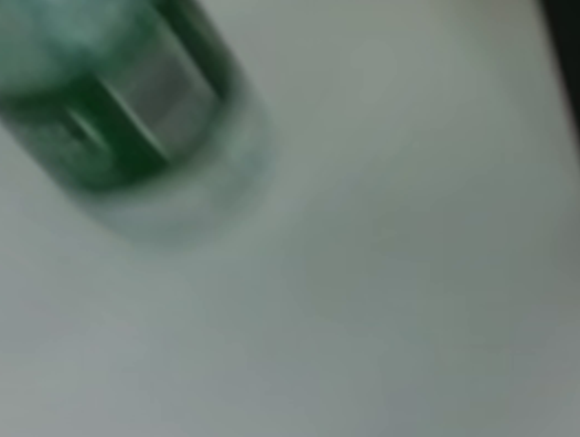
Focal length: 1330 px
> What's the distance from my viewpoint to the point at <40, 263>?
approx. 0.388 metres
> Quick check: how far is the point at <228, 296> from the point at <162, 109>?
approx. 0.059 metres
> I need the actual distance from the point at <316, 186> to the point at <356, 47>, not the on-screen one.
approx. 0.050 metres
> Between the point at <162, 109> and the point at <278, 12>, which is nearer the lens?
the point at <162, 109>
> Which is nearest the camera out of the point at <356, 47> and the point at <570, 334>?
the point at <570, 334>
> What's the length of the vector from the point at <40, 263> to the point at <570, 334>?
approx. 0.157 metres
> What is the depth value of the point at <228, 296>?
approx. 0.357 metres
